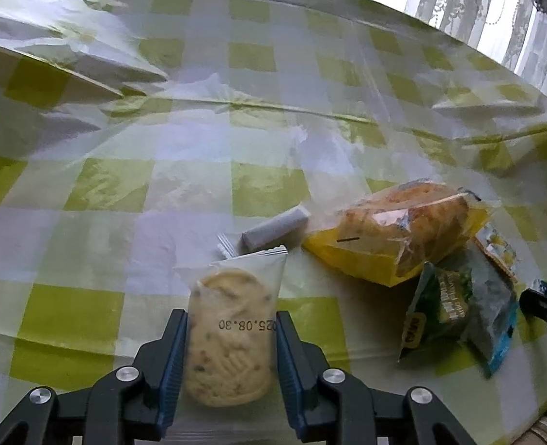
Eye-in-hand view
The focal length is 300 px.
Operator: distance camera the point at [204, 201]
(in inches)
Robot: about 7.4 in
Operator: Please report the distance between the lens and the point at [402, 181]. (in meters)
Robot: about 0.260 m
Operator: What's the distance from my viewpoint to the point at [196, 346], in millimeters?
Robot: about 100 mm
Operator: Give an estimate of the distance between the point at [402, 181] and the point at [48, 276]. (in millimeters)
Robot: about 284 mm
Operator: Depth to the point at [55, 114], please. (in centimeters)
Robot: about 20.3 cm
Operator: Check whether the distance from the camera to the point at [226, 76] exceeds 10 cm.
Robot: yep
